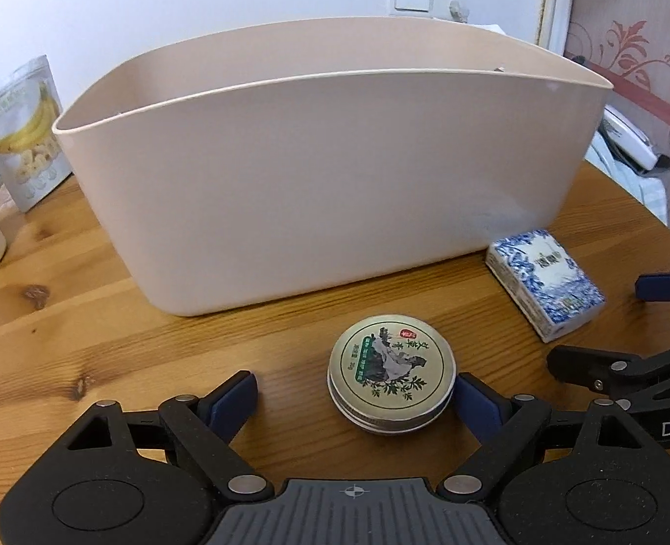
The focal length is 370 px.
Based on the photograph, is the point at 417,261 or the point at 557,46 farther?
the point at 557,46

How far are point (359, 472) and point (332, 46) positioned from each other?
306 mm

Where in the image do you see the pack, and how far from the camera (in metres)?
(545,283), 0.170 metres

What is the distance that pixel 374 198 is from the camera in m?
0.148

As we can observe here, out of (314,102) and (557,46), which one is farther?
(557,46)

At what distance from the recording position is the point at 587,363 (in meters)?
0.129

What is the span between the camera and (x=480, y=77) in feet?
0.373

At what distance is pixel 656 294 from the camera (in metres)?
0.166

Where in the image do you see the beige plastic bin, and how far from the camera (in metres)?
(327, 185), 0.136 metres

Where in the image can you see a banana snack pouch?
[23, 131]

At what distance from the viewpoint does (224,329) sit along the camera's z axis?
0.184m

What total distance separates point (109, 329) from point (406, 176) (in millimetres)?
182

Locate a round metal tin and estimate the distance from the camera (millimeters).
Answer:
(391, 373), 134 millimeters

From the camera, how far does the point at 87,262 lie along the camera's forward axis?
22.8 centimetres

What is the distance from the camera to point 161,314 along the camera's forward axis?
0.191 metres

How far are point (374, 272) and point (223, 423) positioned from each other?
4.39 inches

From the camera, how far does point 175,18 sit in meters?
0.415

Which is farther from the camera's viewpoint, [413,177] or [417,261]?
[417,261]

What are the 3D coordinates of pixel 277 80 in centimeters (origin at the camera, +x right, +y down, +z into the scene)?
(-1.8, -5.9, 10.0)

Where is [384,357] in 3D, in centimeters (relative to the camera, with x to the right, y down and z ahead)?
(1.9, 3.3, 13.9)

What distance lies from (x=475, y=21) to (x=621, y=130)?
0.365 m
